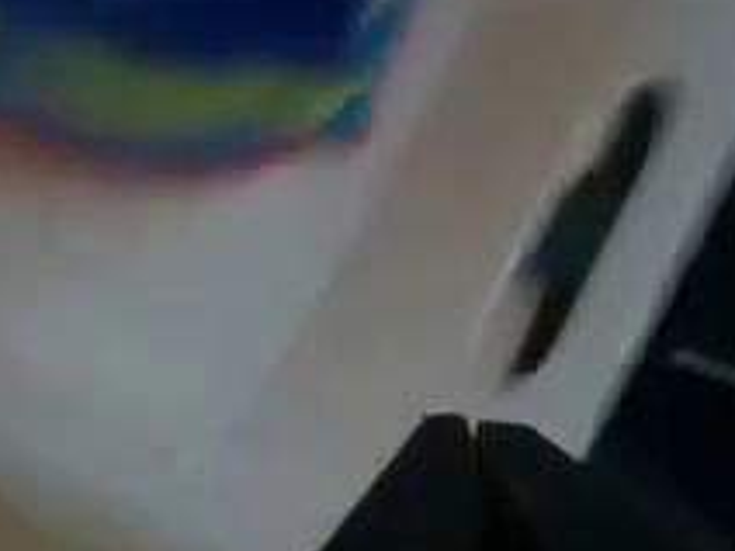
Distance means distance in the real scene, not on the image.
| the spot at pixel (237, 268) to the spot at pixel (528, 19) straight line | 9.0cm. |
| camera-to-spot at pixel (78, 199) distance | 21.3cm. |
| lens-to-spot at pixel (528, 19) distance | 25.9cm. |
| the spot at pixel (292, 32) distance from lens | 15.2cm. |
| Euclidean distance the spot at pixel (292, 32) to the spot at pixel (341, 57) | 0.7cm. |
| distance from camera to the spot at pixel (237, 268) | 23.1cm. |
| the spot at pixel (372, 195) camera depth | 24.5cm. |
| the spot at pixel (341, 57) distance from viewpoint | 15.4cm. |
